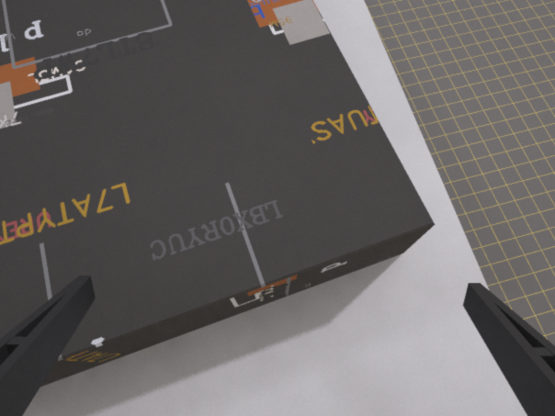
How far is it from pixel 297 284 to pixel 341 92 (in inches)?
3.09

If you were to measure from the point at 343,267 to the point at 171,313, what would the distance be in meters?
0.066

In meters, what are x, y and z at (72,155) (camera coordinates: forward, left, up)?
(0.153, 0.078, 0.020)

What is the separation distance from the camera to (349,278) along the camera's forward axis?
176 mm

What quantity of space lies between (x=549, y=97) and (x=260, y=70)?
0.156m

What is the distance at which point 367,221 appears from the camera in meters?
0.143

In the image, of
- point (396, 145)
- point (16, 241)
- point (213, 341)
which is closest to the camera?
point (16, 241)

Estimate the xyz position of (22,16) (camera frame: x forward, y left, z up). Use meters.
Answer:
(0.178, 0.113, 0.085)

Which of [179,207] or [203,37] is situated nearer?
[179,207]

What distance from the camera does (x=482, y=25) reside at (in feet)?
0.764

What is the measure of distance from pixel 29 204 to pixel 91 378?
0.239 ft

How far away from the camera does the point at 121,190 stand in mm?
147

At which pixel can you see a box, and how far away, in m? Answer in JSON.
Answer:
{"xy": [172, 161], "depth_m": 0.152}

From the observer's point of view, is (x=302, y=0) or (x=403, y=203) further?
(x=302, y=0)

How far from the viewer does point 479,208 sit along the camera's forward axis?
19.1cm

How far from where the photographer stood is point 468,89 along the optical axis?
216 mm

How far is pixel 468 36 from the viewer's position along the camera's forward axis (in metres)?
0.230

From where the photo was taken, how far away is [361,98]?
0.535 feet
